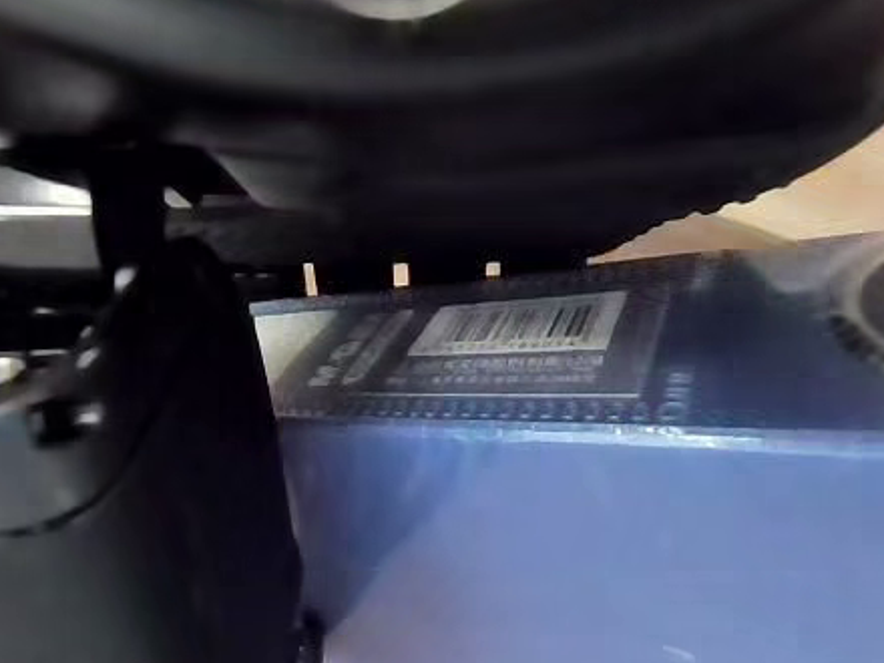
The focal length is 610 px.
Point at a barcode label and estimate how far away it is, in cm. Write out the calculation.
Location: (563, 324)
Endpoints: (427, 328), (618, 320)
Apparent span = sqrt((618 - 427)^2 + (328 - 320)^2) = 191 px
Physical span ≈ 2.6 cm
Depth = focal length * physical span / apparent span = 610 * 2.6 / 191 = 8.3 cm
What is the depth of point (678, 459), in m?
0.06
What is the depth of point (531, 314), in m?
0.09
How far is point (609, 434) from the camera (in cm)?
6.4
